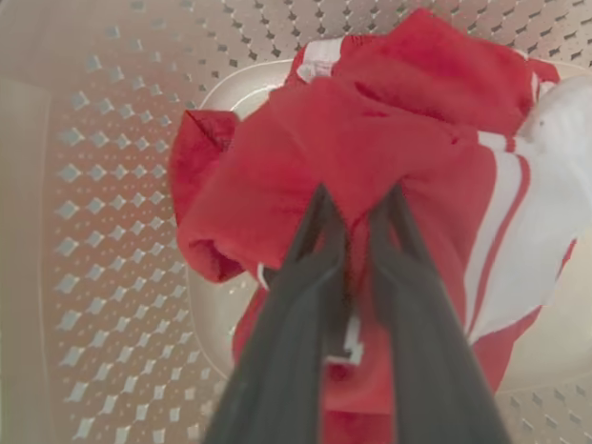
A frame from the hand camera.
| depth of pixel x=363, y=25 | 216 mm |
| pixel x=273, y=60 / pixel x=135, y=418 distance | 173 mm |
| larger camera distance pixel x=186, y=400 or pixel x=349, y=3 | Pixel x=186, y=400 |
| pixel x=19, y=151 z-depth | 144 mm |
